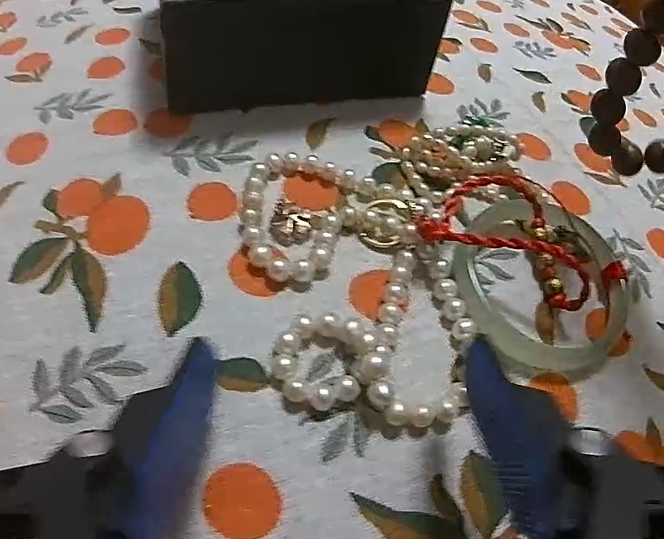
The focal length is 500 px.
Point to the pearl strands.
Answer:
(356, 366)

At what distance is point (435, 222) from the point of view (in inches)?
6.88

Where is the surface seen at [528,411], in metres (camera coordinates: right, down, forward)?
(0.039, 0.029, 0.091)

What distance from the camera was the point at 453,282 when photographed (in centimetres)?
16.8

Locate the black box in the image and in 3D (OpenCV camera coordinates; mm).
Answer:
(296,49), at (-15, -92, 196)

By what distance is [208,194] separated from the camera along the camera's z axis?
18.2cm

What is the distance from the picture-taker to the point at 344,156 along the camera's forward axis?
0.674 ft

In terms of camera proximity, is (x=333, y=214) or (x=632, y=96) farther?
(x=632, y=96)

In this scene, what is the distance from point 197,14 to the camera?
168 millimetres

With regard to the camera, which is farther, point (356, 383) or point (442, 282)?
point (442, 282)

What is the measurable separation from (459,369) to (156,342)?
0.093m

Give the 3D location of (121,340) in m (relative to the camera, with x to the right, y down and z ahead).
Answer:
(-0.064, 0.023, 0.142)

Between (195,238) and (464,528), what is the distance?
0.127 meters

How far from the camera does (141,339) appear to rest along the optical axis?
14.4 cm

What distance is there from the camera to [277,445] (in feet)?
0.432

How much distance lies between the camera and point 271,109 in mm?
218

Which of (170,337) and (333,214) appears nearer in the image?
(170,337)

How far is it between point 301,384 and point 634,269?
152 millimetres

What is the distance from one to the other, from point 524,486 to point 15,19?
36.2 cm
